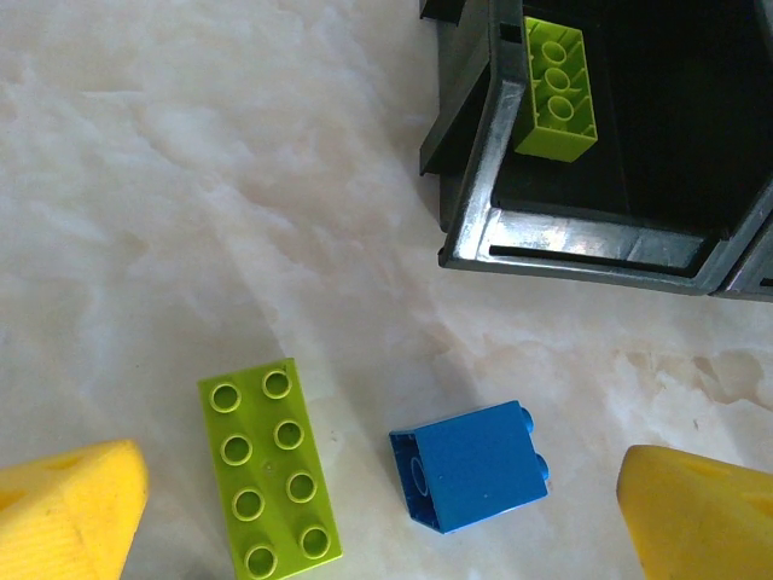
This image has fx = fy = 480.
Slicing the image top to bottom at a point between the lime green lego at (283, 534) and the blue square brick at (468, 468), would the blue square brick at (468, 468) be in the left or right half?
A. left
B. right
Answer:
B
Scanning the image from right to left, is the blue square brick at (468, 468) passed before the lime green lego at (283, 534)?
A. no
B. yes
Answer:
B
